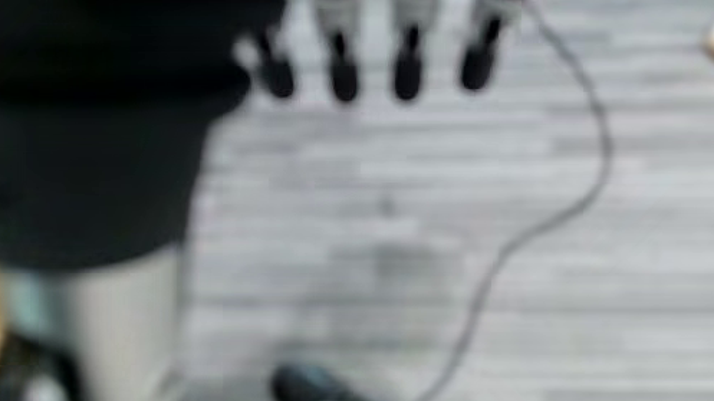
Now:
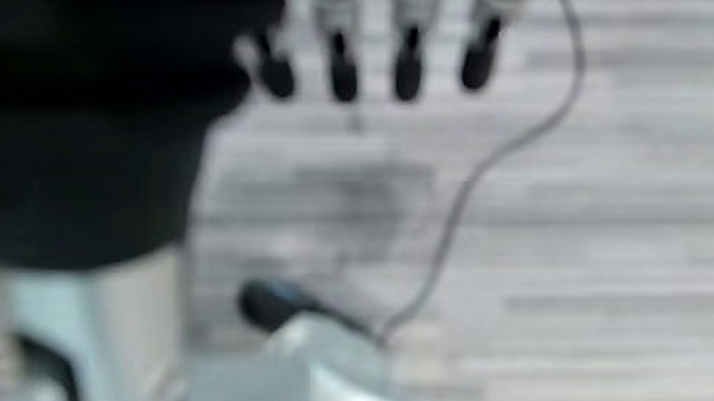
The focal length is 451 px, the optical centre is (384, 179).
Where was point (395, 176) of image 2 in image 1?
[420, 258]
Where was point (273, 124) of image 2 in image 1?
[309, 207]
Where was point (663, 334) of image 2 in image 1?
out of view
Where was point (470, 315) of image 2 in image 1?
out of view
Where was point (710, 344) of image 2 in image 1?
out of view
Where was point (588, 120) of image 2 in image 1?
[618, 204]
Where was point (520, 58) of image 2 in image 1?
[547, 145]
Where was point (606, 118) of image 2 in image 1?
[638, 202]
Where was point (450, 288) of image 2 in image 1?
[481, 378]
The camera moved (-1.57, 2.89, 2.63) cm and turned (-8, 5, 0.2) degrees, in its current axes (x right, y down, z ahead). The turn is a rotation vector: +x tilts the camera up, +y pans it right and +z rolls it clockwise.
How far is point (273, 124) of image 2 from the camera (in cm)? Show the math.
In image 1: (309, 207)
Lens distortion: small
With the camera's turn undone = (309, 207) rotated by (8, -5, -0.2) degrees = (268, 144)
Parallax in y = 144 − 124 = 20 px
Pixels from centre = 144 − 179 = -35 px
Depth = (focal length × move down − pixels from centre × move ahead) / parallax = (451 × 2.89 − (-35) × 2.63) / 20 = (1303.39 − (-92.05)) / 20 = 1395.44 / 20 = 69.8 cm
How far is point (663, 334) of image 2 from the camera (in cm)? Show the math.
In image 1: out of view, so can't triangulate
Estimated depth ≈ 62.3 cm
